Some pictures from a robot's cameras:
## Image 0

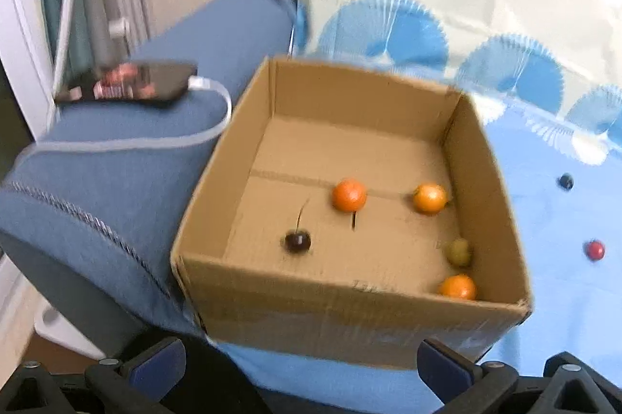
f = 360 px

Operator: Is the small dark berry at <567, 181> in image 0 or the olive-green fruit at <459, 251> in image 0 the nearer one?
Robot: The olive-green fruit sits closer.
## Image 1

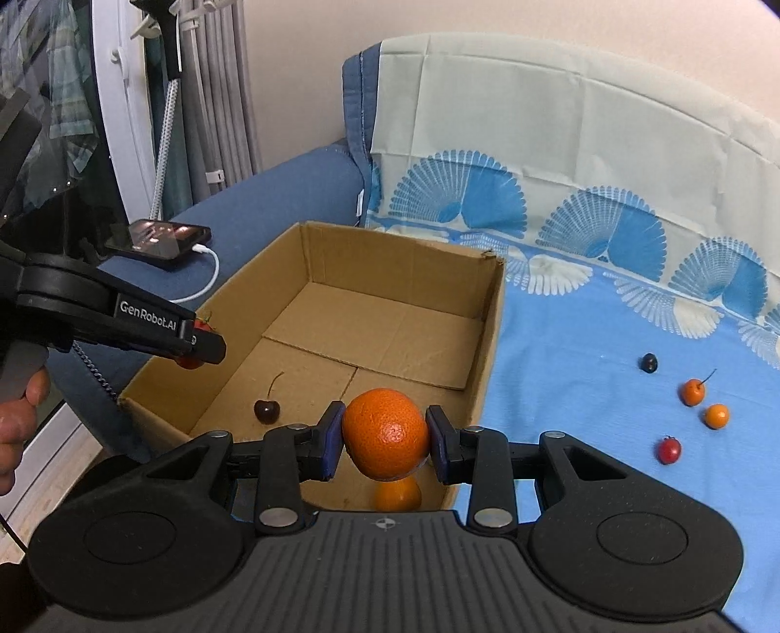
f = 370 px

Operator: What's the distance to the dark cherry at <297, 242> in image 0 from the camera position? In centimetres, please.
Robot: Depth: 35.5 cm.
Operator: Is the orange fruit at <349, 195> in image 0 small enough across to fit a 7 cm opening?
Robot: Yes.
